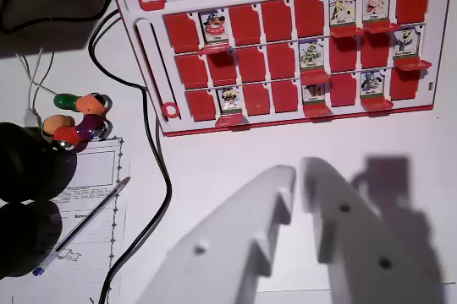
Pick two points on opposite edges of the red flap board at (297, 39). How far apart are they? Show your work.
Actual span ≈ 30.8 cm
Edge pixels: (131, 39), (443, 39)
Apparent span = 443 - 131 = 312 px
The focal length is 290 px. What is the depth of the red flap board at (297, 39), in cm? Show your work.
Depth = focal length × actual span / apparent span = 290 × 30.8 / 312 = 28.6 cm
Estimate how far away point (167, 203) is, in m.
0.330
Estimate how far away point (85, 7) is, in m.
0.427
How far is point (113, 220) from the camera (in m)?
0.331
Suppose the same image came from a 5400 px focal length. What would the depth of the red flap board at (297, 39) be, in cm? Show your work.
Depth = focal length × actual span / apparent span = 5400 × 30.8 / 312 = 533.1 cm
